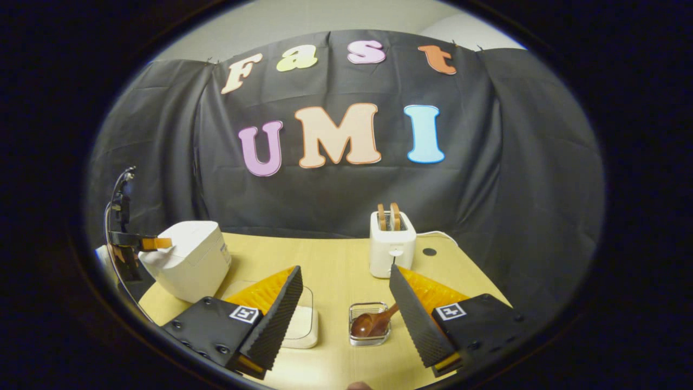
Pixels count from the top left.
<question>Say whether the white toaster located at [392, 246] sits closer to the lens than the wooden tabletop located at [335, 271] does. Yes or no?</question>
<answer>Yes</answer>
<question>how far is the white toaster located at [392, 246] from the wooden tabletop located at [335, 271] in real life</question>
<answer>About 9.0 inches</answer>
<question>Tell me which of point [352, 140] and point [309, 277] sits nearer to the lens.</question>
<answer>Point [309, 277]</answer>
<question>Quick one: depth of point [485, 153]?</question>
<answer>About 26.6 inches</answer>
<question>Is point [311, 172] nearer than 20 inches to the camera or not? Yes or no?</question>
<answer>No</answer>
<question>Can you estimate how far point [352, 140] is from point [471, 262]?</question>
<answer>About 30.1 inches</answer>
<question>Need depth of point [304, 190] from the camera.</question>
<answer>About 33.2 inches</answer>
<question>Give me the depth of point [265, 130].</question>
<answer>About 29.9 inches</answer>
